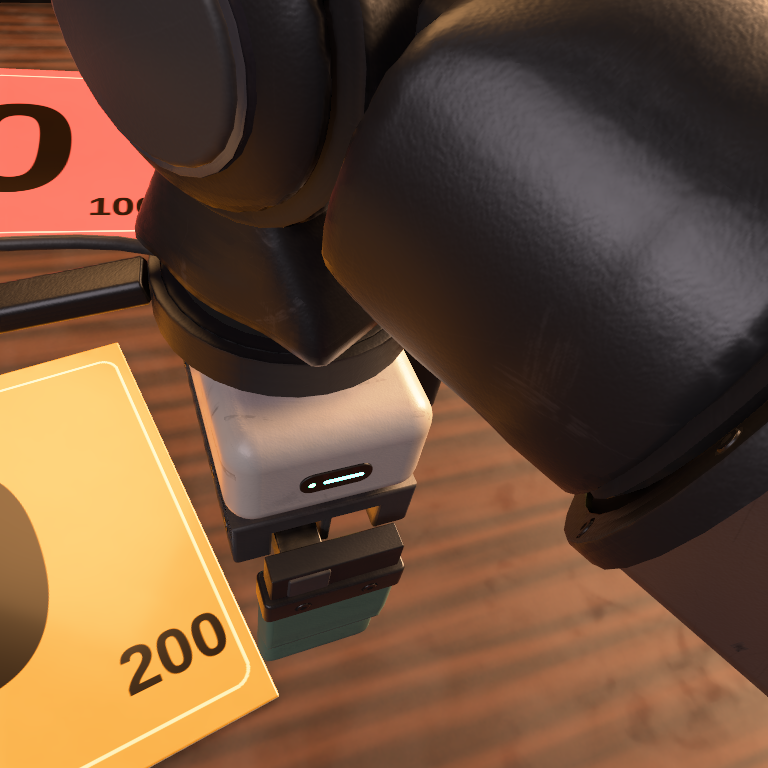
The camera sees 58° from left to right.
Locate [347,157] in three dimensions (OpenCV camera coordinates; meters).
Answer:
(-0.005, -0.030, 0.091)

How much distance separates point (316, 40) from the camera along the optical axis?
3.59 inches

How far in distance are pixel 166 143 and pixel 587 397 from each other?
3.04 inches

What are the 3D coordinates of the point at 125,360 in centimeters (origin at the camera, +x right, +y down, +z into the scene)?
(-18.1, -1.6, 48.1)

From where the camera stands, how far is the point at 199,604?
38.2 centimetres

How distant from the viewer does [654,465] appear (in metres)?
0.09

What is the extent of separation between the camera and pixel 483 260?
8.6 centimetres

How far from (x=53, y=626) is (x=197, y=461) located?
4.88 inches

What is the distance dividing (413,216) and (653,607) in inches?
16.08

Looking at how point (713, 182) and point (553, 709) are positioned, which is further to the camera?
point (553, 709)

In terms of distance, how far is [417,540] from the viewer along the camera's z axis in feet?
1.41

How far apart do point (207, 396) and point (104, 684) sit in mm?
255

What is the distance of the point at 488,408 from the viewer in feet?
0.34

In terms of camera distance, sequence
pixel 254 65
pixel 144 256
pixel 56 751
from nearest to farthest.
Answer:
1. pixel 254 65
2. pixel 56 751
3. pixel 144 256

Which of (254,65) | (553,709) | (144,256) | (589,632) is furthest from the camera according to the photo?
(144,256)

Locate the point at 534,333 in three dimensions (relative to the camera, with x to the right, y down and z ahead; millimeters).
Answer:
(19, -6, 87)

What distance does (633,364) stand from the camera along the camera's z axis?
8.1cm

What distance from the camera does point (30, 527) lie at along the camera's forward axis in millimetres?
395

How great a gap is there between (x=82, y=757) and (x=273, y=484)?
0.25 metres

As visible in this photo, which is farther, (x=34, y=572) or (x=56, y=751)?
(x=34, y=572)

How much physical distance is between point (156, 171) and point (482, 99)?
3.33 inches

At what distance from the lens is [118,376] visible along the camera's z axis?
1.545 ft

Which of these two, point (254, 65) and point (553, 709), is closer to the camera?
point (254, 65)
